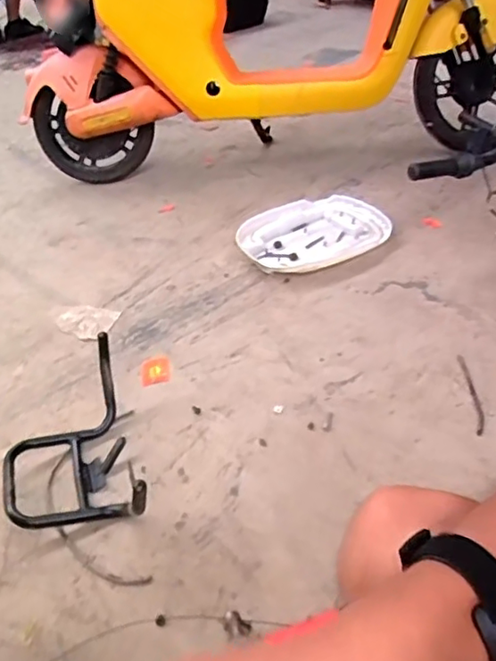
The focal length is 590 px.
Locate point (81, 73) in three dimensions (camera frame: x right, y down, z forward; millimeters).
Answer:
(-457, -707, 1548)

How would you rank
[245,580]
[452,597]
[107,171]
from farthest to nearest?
1. [107,171]
2. [245,580]
3. [452,597]

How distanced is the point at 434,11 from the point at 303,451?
50.19 inches

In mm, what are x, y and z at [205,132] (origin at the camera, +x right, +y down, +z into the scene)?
(-146, -685, 1990)

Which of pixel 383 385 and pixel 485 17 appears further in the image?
pixel 485 17

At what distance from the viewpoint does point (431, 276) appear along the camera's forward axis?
129.2 cm

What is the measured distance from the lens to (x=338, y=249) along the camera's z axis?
1375 mm

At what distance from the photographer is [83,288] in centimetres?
135.8

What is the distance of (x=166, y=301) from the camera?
1298 mm

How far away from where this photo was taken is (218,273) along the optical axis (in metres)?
1.357

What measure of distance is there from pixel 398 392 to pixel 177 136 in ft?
4.411

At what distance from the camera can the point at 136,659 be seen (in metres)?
0.755

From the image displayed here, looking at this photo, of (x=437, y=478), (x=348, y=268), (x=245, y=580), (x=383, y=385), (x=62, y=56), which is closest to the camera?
(x=245, y=580)

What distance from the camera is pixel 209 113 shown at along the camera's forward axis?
5.347 ft

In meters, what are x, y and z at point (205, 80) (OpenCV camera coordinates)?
(-0.115, -0.684, 1.564)

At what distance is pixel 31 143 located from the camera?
6.571 ft

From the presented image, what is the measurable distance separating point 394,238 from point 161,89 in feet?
2.495

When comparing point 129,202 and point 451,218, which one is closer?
point 451,218

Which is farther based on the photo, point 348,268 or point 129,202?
point 129,202

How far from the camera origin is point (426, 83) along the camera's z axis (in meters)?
1.652

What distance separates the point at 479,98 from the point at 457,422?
1062 millimetres

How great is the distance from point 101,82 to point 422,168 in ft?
3.004

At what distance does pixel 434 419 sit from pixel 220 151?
123.2 cm
